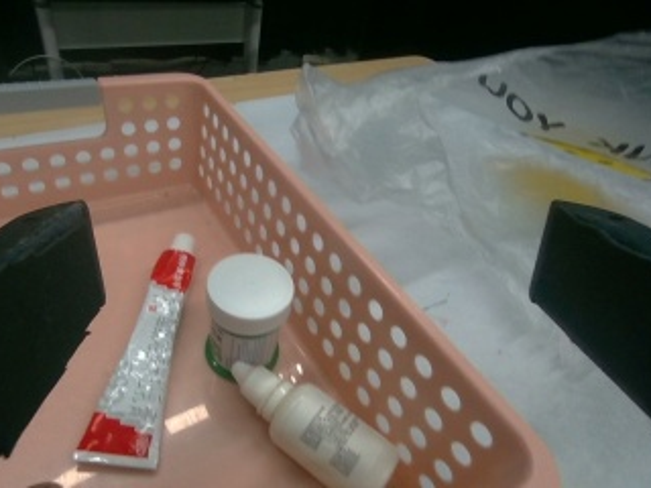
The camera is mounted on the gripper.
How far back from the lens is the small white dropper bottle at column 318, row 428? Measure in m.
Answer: 0.184 m
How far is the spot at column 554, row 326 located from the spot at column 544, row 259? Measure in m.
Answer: 0.248 m
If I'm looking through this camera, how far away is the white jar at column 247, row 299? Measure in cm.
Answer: 19.4 cm
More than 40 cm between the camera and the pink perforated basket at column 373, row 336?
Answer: No
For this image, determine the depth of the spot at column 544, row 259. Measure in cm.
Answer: 8.4 cm
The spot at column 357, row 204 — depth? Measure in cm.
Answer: 35.1 cm
